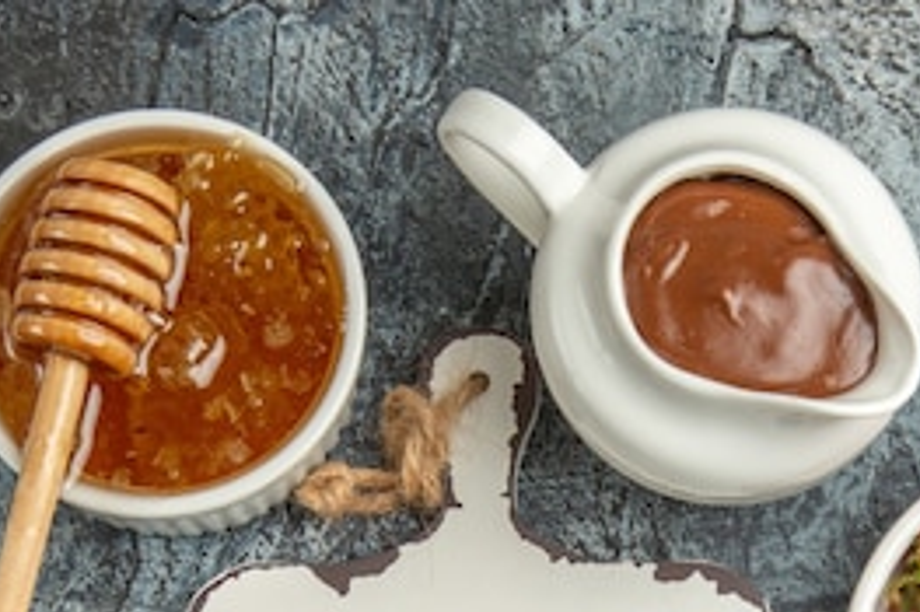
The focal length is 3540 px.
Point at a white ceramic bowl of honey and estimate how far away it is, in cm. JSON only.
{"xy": [211, 344], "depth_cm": 62.6}
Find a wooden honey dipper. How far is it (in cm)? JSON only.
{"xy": [71, 333], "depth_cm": 60.4}
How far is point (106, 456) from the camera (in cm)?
62.6
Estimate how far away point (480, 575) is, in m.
0.65
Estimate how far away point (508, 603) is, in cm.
65.3
